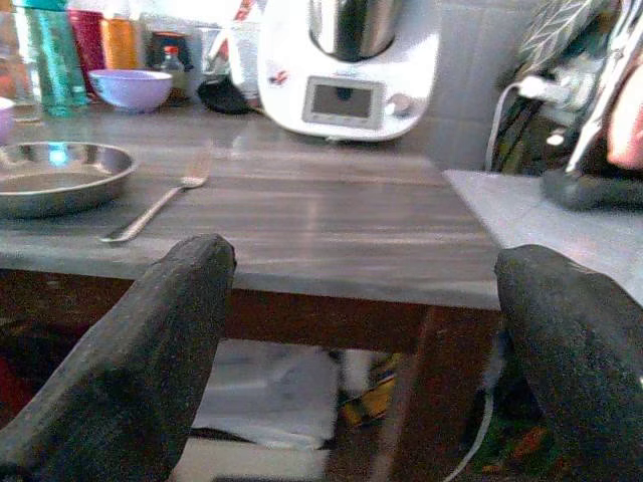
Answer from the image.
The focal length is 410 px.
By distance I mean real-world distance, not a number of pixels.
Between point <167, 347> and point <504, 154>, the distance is 844mm.
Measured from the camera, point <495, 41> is 853mm away.
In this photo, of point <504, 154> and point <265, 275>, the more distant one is point <504, 154>.
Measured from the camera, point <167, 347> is 65mm away.
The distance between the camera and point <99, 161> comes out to 419mm.
